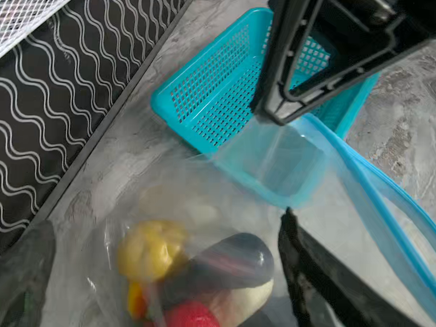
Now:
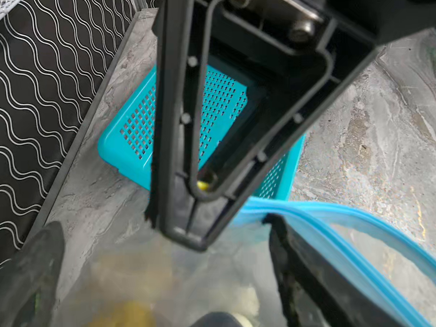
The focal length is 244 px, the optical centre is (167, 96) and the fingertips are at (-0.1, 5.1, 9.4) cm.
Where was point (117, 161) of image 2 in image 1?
[165, 115]
